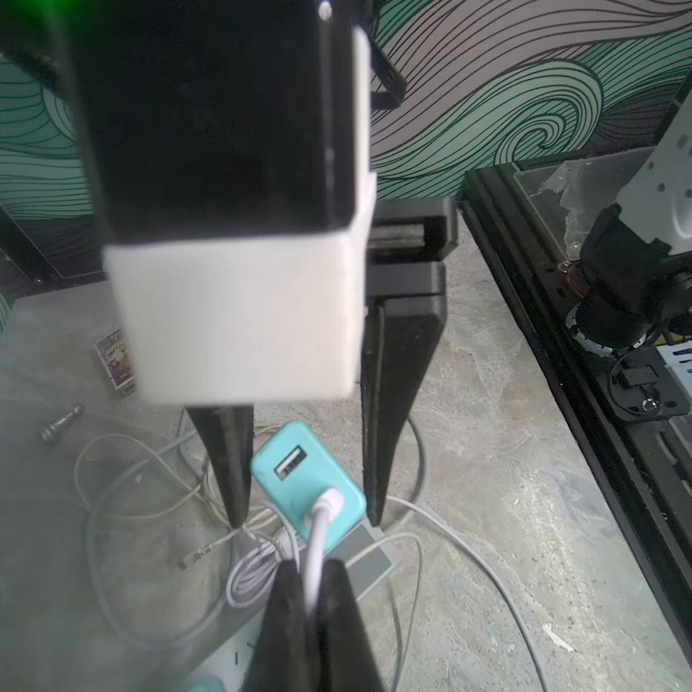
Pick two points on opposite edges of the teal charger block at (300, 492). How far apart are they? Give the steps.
Actual size ≈ 2.4 cm
Edges: (280, 510), (338, 462)
Size in the image = sqrt((338 - 280)^2 + (510 - 462)^2) = 75 px
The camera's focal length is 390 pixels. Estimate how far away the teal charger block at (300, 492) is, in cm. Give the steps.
Depth = focal length * actual size / size in the image = 390 * 2.4 / 75 = 12.5 cm
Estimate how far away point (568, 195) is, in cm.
54.6
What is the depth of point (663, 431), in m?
0.367
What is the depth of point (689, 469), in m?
0.347
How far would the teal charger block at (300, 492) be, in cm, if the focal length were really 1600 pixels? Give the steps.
Depth = focal length * actual size / size in the image = 1600 * 2.4 / 75 = 51.2 cm
